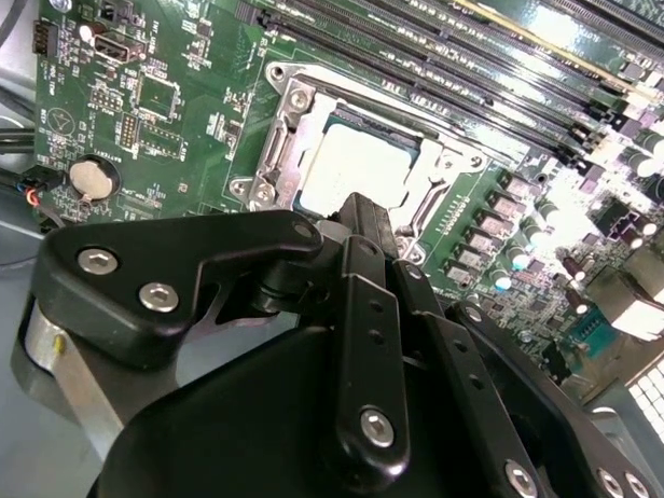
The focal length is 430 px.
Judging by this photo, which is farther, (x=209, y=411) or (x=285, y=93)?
(x=285, y=93)

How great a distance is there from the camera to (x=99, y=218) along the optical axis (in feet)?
0.722

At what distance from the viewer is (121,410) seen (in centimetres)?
6.6

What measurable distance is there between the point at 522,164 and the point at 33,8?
0.733 ft

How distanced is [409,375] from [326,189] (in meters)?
0.119

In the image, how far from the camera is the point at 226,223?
0.102 m

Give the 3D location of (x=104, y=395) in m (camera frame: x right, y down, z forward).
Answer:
(-0.036, 0.023, 0.067)

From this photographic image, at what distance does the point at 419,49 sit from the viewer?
0.548ft

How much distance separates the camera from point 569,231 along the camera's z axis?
20.9cm

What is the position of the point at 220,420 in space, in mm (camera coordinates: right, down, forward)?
(-17, 25, 63)

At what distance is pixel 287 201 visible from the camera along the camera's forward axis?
201 mm

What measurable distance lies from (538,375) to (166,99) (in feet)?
0.580

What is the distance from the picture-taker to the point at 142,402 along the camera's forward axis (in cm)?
6.9

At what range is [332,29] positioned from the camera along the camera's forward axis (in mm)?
166

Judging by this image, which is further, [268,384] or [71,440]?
[71,440]

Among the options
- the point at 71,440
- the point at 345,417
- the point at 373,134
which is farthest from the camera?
the point at 373,134

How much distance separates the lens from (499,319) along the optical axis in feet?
0.789

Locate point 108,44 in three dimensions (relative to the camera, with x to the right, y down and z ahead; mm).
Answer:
(-86, -79, 162)

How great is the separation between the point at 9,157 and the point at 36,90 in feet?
0.178

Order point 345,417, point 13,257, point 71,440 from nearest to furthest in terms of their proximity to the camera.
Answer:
point 345,417 → point 71,440 → point 13,257

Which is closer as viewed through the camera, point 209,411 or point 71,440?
point 209,411

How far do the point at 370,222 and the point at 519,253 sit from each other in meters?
0.102

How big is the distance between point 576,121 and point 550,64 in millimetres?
27
